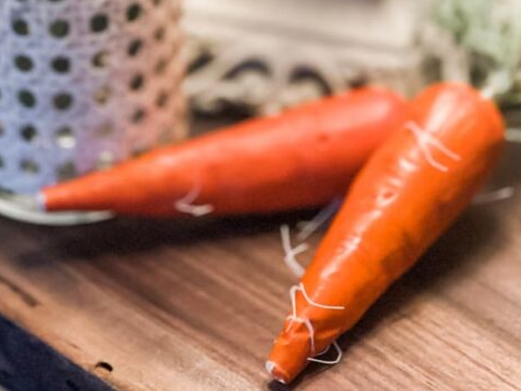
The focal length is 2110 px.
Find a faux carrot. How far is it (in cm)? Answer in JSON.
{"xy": [246, 163], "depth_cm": 96.4}
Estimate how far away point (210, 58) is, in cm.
107.5
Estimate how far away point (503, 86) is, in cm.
99.6
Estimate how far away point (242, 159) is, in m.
0.964
